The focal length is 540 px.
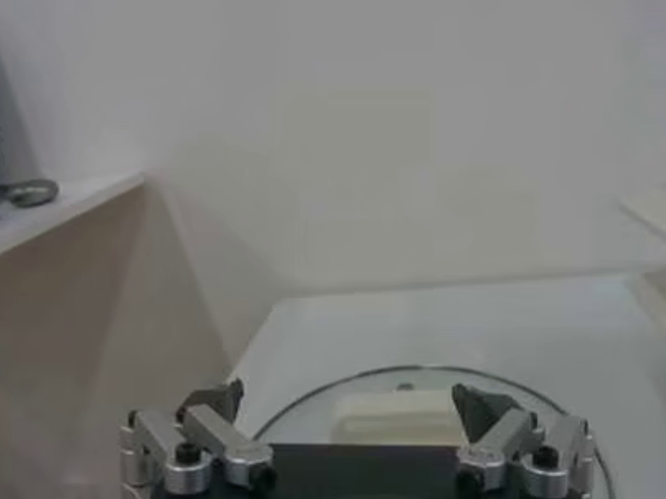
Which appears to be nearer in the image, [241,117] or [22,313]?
[241,117]

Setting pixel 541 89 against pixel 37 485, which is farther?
pixel 37 485

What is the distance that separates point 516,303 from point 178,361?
525 mm

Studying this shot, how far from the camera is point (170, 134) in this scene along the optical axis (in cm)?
73.6

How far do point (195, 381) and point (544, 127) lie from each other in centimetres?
62.9

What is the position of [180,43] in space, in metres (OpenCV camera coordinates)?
(-0.195, -0.262, 0.694)

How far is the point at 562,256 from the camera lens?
677 mm

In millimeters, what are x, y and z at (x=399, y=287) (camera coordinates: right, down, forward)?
(90, 52, 736)

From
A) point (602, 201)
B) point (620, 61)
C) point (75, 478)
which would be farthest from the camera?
point (75, 478)

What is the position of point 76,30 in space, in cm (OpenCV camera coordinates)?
(-33.9, -28.9, 71.6)

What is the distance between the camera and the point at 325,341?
2.073 ft

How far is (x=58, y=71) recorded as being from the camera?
2.428 feet

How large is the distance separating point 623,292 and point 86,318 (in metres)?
0.77

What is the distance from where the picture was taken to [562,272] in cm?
68.2

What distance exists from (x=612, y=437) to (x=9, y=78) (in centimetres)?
84.8

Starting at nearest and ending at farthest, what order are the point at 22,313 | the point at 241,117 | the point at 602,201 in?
1. the point at 602,201
2. the point at 241,117
3. the point at 22,313

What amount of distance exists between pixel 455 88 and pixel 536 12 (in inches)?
4.52

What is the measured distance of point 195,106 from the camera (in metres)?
0.72

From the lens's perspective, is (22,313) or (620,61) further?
(22,313)

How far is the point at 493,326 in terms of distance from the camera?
59.3 centimetres

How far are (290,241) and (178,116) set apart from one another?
224 millimetres

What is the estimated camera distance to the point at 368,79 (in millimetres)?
660

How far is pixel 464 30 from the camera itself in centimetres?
62.0
